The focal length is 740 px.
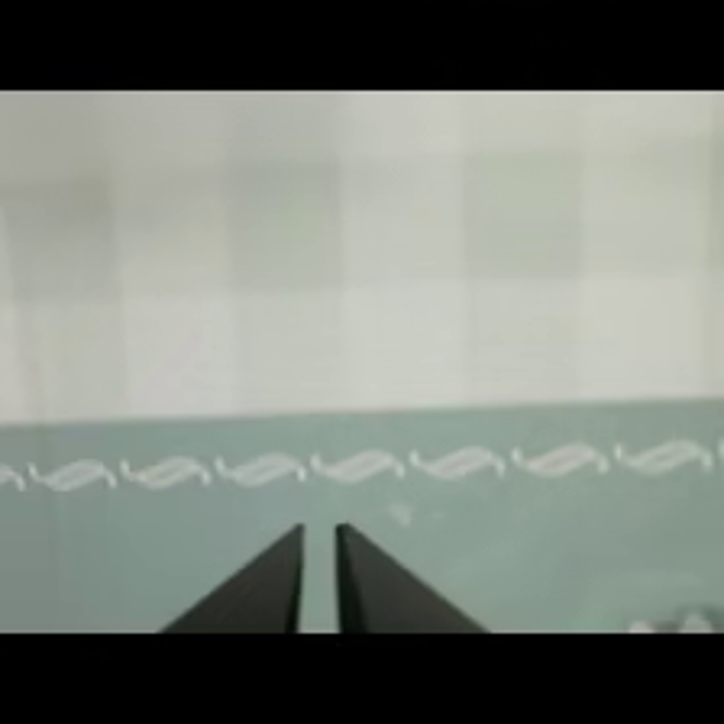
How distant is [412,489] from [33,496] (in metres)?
0.144

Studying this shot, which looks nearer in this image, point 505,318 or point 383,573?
point 383,573

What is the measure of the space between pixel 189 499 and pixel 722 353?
0.196m

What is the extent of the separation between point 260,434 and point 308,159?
0.098 metres

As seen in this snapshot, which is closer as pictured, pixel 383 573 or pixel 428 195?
pixel 383 573

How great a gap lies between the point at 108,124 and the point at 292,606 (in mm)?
179

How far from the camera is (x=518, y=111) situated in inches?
9.58

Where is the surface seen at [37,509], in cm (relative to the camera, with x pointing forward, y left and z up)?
(28.4, 10.6, -4.1)

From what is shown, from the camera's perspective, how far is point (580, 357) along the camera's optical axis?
25.9 cm

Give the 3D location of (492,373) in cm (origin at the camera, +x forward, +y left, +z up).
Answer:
(26.2, -6.3, 1.0)

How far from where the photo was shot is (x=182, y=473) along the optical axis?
0.911 feet

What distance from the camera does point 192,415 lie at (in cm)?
27.3

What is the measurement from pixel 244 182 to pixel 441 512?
0.137 m

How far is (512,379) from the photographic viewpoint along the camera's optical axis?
10.31 inches

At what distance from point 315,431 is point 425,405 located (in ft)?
0.134

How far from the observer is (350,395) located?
0.267m

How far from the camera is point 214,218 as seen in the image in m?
0.256

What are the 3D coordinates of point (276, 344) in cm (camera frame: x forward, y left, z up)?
(26.5, 1.4, 2.1)

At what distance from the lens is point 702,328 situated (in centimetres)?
25.4

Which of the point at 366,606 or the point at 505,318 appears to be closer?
the point at 366,606

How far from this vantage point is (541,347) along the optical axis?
259 millimetres
